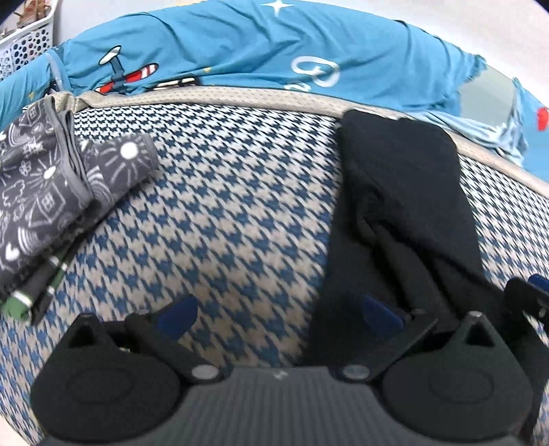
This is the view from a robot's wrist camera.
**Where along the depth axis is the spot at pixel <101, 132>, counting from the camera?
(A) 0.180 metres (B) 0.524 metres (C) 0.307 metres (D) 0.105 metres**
(C) 0.307 metres

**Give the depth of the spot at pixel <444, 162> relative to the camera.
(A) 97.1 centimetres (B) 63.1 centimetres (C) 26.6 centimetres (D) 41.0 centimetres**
(C) 26.6 centimetres

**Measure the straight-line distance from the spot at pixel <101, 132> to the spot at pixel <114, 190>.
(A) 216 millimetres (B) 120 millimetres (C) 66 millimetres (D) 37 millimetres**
(A) 216 millimetres

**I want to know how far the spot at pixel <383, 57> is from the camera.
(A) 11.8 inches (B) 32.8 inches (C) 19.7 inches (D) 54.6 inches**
(A) 11.8 inches

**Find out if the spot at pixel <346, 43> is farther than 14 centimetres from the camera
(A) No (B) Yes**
(B) Yes

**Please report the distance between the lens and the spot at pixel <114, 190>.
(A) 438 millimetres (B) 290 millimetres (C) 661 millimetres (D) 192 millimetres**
(D) 192 millimetres

